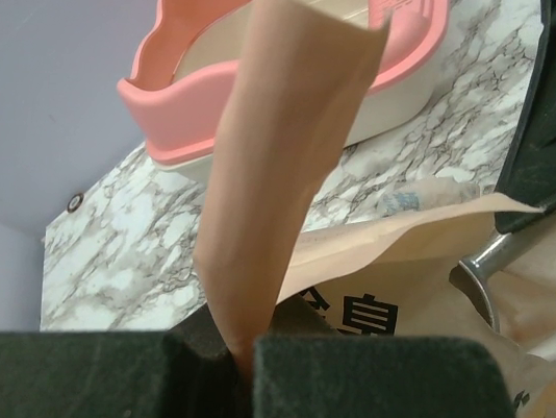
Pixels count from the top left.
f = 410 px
Query: The spot at pixel (x=5, y=78) closer than the spot at pixel (x=380, y=301)? Write 1 for yes and 0 for no.
Result: 0
Query: Please report the distance between the lens and the spot at pixel (x=186, y=127).
Result: About 0.422 metres
Query: How far is the spot at pixel (x=378, y=90) from me, looking through this camera?
Result: About 0.344 metres
Query: How far are the spot at pixel (x=380, y=301) and the spot at pixel (x=378, y=90) from each other?
Result: About 0.264 metres
Query: How far does the spot at pixel (x=74, y=339) lie from the point of view of this shot?
Result: About 0.034 metres
